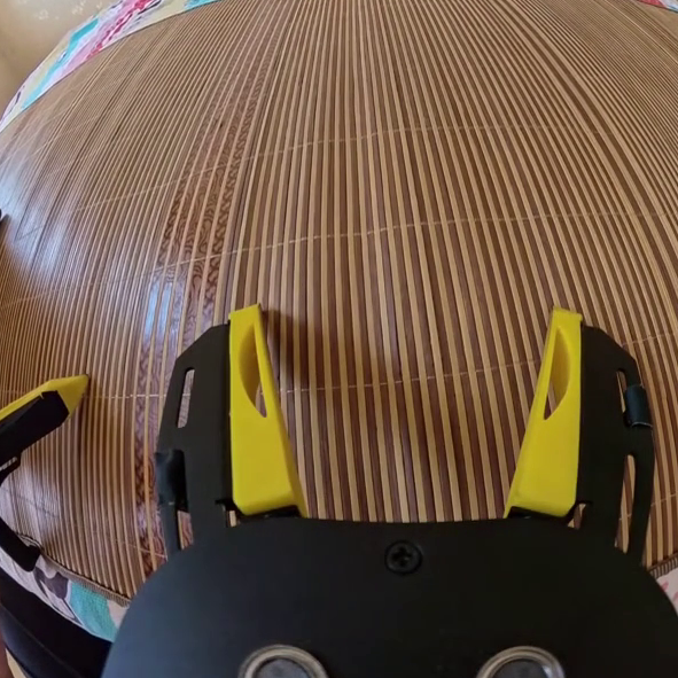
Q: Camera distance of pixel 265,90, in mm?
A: 252 mm
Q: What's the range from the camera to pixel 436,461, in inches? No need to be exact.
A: 6 in
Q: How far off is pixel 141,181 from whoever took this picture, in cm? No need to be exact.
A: 25 cm
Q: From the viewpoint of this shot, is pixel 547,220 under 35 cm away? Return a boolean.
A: true
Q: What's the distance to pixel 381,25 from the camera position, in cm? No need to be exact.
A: 26 cm
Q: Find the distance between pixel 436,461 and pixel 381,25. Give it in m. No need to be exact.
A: 0.43 m
